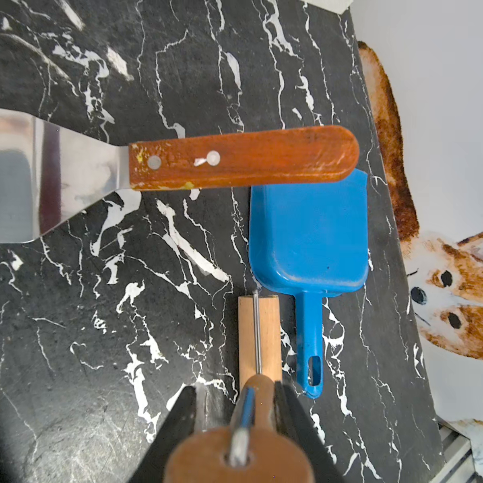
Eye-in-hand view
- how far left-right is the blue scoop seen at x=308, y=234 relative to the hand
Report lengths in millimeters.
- Just about 55 mm to the right.
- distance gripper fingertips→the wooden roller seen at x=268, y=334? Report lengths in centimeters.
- About 9.5 cm straight-line.
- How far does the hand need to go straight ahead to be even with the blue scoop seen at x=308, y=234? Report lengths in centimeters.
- Close to 13.5 cm.
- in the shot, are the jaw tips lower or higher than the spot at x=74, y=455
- In the shot, the jaw tips appear higher than the spot at x=74, y=455.
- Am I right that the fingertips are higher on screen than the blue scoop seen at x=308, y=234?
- No.
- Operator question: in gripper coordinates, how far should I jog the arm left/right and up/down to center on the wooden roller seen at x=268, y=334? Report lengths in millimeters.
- It's 20 mm to the right and 48 mm down.
